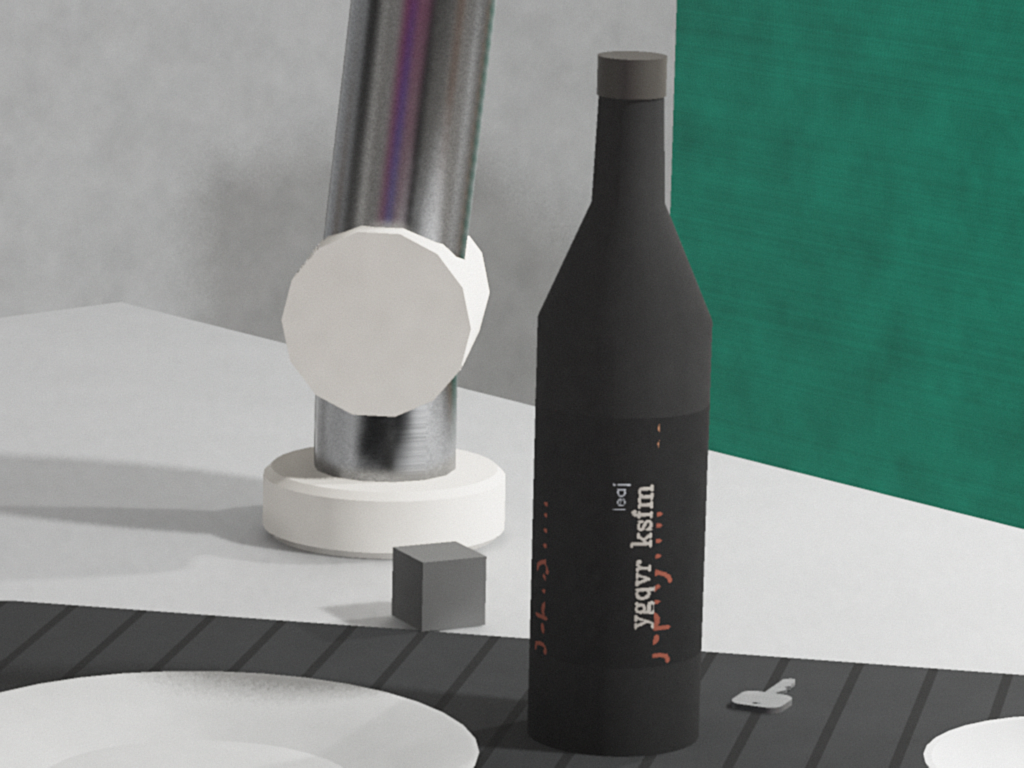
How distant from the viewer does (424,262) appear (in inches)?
88.40

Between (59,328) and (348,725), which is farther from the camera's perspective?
(59,328)

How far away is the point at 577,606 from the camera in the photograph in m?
1.919

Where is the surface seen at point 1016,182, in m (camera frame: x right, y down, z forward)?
(0.447, -0.179, 3.941)

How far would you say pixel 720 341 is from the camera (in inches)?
167.20

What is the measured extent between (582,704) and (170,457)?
614 mm

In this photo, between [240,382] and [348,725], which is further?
[240,382]

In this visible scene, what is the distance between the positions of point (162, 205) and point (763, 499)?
129.94 inches

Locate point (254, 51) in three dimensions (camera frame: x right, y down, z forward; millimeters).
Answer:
(-329, -424, 5676)

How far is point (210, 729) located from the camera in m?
1.931

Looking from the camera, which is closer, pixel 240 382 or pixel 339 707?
pixel 339 707

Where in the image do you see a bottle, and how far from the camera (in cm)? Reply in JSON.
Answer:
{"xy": [621, 453], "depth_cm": 190.1}

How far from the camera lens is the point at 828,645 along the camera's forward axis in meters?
2.123

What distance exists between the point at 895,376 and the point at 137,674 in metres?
2.184

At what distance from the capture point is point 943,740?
72.57 inches

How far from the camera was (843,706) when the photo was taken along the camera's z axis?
6.613 feet

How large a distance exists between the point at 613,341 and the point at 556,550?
0.098 meters

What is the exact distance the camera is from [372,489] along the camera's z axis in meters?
2.269
